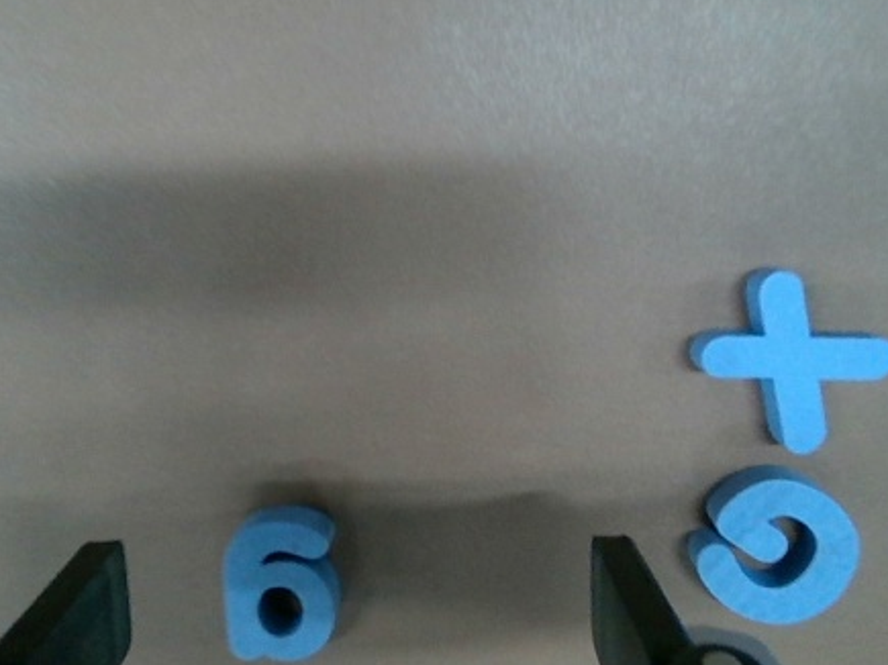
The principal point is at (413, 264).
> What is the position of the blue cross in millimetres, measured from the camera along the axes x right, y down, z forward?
(72, 18, 156)
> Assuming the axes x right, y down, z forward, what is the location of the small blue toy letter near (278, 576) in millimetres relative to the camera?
(-28, 65, 164)
